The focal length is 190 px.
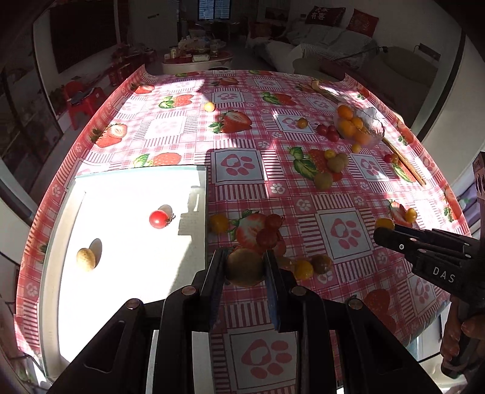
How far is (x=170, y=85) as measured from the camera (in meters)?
0.434

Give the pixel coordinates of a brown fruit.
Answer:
(244,267)

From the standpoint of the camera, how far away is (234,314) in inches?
6.14

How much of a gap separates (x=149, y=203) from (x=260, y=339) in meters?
0.196

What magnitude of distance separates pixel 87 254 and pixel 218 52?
2.080 meters

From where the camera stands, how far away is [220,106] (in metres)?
0.358

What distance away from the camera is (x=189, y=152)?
270mm

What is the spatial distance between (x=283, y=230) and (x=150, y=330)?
0.173m

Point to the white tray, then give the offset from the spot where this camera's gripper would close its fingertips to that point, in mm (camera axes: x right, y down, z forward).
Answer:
(121, 262), offset (-134, 26, 35)

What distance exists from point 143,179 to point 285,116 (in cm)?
30.4

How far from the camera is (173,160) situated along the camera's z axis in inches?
10.21

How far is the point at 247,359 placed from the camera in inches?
5.14

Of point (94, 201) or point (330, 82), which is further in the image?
point (330, 82)

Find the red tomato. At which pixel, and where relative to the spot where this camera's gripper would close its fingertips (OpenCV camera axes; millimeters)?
(159, 218), offset (-90, -23, 53)

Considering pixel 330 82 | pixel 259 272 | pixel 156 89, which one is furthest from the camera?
pixel 330 82

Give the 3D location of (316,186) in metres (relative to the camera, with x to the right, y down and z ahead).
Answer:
(0.102, -0.030, 0.250)

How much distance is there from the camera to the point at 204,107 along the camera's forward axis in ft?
1.098

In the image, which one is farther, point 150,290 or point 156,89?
point 156,89

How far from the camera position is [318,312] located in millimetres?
62

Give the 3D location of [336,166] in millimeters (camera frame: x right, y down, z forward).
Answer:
(142, -61, 258)
